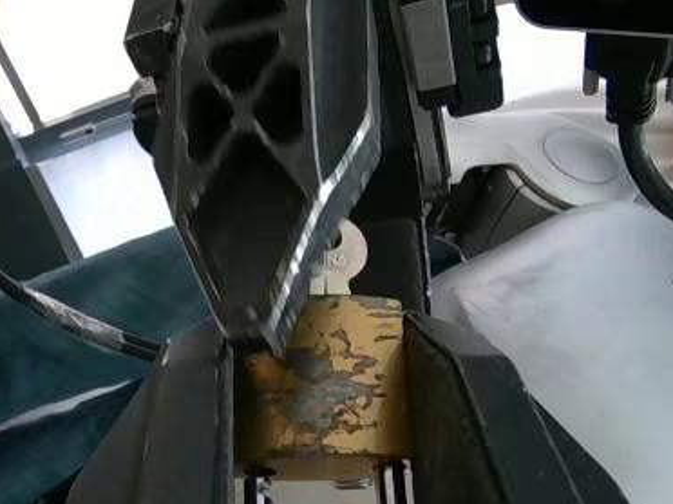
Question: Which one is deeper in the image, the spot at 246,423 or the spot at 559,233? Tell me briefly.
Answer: The spot at 559,233, by depth.

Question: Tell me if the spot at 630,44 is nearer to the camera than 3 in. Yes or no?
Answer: no

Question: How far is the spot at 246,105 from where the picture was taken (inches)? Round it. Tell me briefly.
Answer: That's 3 in.

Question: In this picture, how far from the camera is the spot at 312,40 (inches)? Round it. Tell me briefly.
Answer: About 3 in from the camera.

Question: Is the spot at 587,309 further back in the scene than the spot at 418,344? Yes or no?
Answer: yes

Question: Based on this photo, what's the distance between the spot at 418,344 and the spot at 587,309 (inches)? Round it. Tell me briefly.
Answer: About 7 in apart.

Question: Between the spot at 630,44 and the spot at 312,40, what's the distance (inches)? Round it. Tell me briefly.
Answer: I'd say 4 in.

